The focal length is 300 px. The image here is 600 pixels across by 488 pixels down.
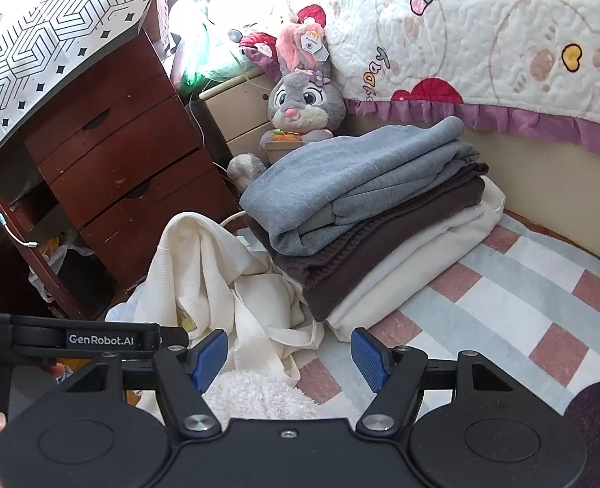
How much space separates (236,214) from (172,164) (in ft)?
0.675

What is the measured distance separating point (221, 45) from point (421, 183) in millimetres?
832

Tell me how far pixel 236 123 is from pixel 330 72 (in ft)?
1.143

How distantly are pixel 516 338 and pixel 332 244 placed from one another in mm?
279

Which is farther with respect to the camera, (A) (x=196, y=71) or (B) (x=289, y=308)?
(A) (x=196, y=71)

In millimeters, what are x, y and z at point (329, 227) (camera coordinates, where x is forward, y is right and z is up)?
(390, 39, 21)

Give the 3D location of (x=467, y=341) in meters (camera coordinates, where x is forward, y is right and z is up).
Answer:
(0.322, 0.216, -0.120)

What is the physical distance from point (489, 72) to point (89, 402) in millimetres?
559

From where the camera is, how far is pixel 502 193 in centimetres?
44.2

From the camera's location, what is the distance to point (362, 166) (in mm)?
392

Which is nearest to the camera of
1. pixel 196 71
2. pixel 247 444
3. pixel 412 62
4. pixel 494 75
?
pixel 247 444

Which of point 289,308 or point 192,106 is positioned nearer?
point 289,308

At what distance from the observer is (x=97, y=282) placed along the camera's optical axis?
2.621 feet

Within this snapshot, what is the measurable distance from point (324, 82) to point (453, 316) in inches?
29.78

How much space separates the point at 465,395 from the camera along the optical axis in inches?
2.35

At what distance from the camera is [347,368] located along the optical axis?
36.9cm

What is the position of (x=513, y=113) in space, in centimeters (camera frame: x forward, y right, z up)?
(35.3, 34.3, 21.5)

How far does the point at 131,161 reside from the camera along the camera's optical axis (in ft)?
2.032

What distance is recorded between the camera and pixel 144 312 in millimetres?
425

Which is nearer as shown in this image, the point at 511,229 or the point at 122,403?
the point at 122,403

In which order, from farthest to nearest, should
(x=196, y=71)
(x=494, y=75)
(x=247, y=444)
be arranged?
1. (x=196, y=71)
2. (x=494, y=75)
3. (x=247, y=444)

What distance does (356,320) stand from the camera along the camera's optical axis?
40.6 cm

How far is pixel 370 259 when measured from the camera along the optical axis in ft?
1.320
